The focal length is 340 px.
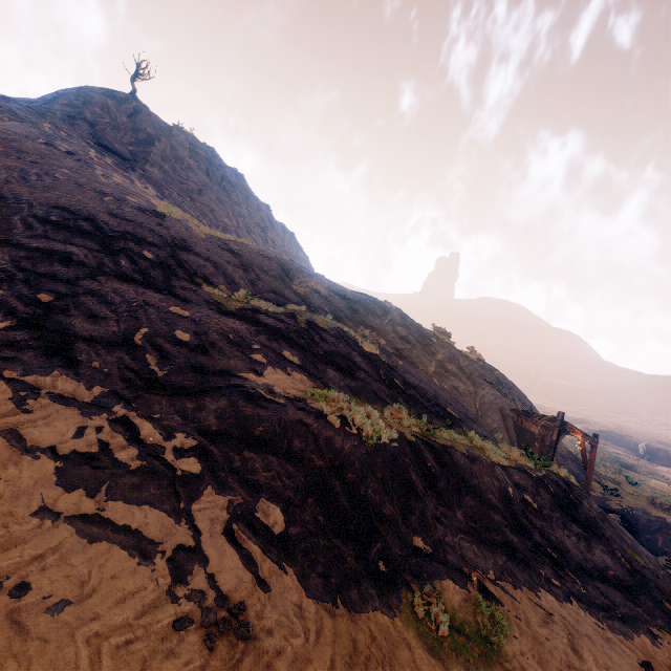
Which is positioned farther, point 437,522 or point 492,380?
point 492,380

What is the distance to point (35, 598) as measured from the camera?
8.77 ft

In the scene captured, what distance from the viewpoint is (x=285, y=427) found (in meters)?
5.55

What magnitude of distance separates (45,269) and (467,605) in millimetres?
11038

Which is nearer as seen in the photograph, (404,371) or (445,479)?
(445,479)

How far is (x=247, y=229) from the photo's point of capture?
1248 inches

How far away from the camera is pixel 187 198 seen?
2597cm

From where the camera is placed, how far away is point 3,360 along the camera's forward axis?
5.31 m

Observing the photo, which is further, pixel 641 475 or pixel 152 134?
pixel 641 475

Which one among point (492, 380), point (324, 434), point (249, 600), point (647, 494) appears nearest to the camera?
point (249, 600)

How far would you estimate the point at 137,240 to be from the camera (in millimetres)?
11180

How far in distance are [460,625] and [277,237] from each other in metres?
40.4

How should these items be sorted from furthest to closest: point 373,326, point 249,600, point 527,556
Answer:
point 373,326 > point 527,556 > point 249,600

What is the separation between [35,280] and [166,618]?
822 cm

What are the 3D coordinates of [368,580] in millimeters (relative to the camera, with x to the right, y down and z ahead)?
(441, 3272, 4484)

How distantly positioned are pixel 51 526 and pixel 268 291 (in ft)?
34.0

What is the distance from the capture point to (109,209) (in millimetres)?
12422

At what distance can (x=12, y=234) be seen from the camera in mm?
9133

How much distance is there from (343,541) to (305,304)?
9827mm

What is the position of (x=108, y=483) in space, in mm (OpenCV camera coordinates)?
(-2631, 1720, 3889)

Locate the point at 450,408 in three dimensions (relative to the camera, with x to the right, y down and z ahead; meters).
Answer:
(4.22, 2.68, 12.32)

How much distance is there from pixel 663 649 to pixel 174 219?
18.7 m

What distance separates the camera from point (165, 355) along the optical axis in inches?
267
